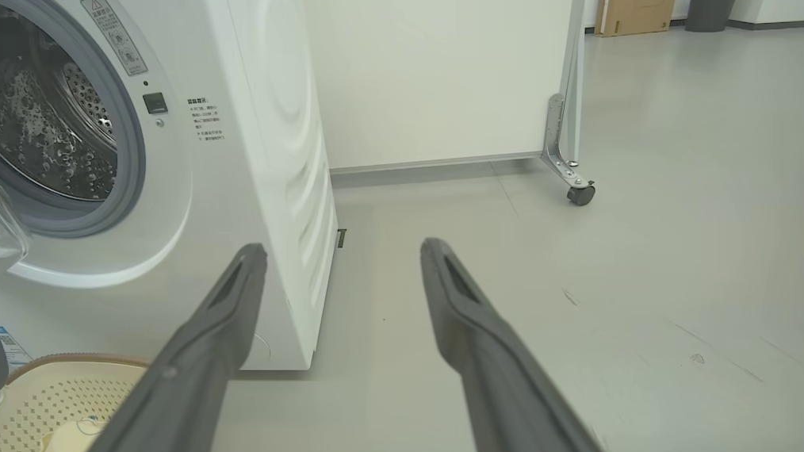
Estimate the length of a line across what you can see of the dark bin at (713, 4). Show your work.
Real size ≈ 24.9 cm
Edges: (690, 2), (732, 7)
Size in the image = √((732 - 690)² + (7 - 2)²) = 42 px
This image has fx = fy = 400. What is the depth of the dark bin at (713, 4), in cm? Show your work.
Depth = focal length · real size / size in the image = 400 · 24.9 / 42 = 237.1 cm
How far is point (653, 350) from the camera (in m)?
0.599
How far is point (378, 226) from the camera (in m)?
1.005
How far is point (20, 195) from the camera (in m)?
0.540
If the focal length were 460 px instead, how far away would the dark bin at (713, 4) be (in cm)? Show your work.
Depth = focal length · real size / size in the image = 460 · 24.9 / 42 = 272.7 cm
